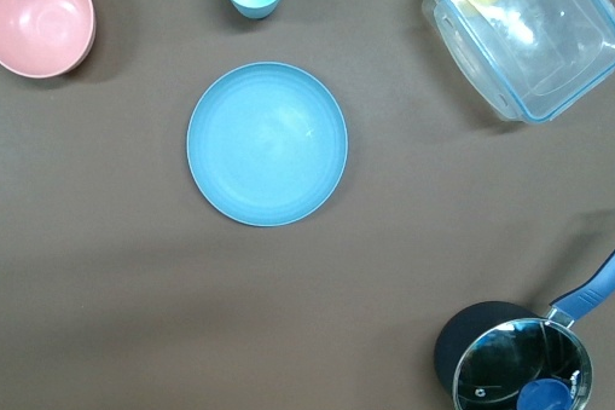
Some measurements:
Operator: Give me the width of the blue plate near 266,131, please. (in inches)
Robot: 7.9
